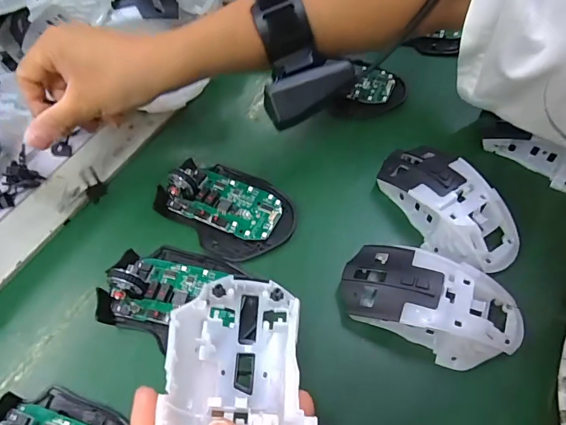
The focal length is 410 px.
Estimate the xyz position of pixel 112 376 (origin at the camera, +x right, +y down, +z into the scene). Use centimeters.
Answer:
(-11.5, 11.0, 27.9)

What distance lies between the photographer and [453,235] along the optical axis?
0.928ft

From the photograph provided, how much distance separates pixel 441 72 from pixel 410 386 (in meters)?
0.300

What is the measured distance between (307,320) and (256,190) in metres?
0.113

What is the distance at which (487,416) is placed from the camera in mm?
243

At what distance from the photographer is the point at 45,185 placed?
0.371 metres

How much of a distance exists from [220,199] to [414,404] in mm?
202

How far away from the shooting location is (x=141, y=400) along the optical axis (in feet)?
0.608

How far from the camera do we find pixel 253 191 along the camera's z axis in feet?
1.103

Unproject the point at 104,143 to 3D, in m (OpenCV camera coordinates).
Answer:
(-0.167, -0.064, 0.389)

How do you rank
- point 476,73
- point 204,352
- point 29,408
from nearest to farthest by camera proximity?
point 204,352 < point 29,408 < point 476,73

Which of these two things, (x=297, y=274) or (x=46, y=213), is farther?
(x=46, y=213)

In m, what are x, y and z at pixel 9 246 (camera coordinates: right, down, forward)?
(-0.224, 0.028, 0.341)

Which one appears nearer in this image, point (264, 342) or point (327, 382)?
point (264, 342)

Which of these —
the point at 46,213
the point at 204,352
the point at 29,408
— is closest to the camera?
the point at 204,352

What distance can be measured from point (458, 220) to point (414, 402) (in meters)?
0.122

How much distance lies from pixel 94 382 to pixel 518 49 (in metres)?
0.345

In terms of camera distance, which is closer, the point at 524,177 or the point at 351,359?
the point at 351,359

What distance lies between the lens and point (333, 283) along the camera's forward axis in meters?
0.299

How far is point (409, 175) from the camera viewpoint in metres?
0.308

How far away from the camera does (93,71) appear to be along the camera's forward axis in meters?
0.282

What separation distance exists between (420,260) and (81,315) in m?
0.248

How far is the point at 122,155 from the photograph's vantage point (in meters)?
0.382
